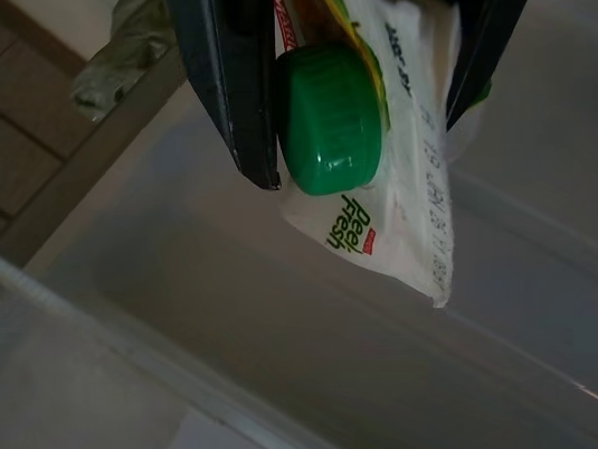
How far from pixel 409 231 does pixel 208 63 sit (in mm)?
49

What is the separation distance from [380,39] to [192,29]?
30mm

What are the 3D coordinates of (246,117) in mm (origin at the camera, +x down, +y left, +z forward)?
(-19, 10, 81)

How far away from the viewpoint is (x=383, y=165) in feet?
0.28

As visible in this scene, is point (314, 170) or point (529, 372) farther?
point (529, 372)

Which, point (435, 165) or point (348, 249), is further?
point (348, 249)

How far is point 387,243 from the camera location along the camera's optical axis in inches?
3.84

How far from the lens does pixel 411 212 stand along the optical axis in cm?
8.5

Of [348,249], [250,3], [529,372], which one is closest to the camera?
[250,3]

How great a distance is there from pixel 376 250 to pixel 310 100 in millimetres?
39

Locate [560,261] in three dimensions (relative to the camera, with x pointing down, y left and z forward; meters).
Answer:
(0.020, -0.141, 0.243)

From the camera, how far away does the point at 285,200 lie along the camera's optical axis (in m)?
0.11

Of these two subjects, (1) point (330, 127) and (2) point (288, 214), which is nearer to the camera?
(1) point (330, 127)

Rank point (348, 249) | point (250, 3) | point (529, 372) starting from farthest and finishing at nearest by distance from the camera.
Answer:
point (529, 372) → point (348, 249) → point (250, 3)

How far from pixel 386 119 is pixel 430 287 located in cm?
3.6

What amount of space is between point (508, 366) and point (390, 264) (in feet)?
0.49

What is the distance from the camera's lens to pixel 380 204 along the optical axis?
0.09m

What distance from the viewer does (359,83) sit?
0.08 metres

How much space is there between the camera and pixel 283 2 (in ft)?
0.30

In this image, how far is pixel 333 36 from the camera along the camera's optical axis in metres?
0.08

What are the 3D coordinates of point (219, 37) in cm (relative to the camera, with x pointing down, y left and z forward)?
(-2.9, 1.2, 6.9)

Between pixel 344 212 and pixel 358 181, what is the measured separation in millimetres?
17

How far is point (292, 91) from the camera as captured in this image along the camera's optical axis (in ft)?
0.26
